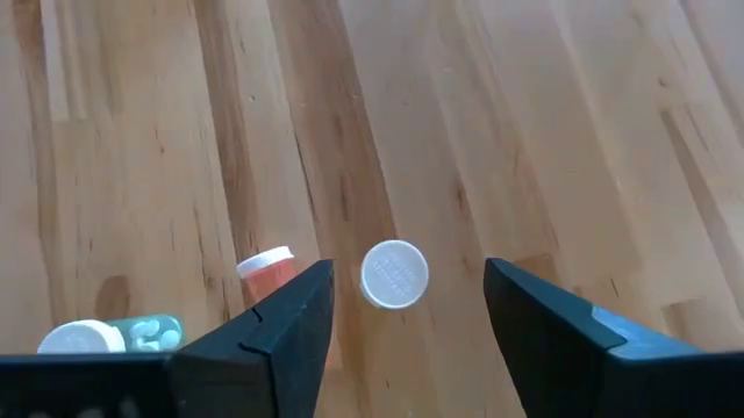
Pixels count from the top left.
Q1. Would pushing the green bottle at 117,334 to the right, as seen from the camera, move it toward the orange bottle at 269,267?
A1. yes

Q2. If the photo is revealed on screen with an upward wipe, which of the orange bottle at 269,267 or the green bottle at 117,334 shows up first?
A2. the green bottle

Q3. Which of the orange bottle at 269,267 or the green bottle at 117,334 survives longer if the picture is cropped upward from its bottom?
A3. the orange bottle

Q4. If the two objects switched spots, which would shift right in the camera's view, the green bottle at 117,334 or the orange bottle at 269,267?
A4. the green bottle

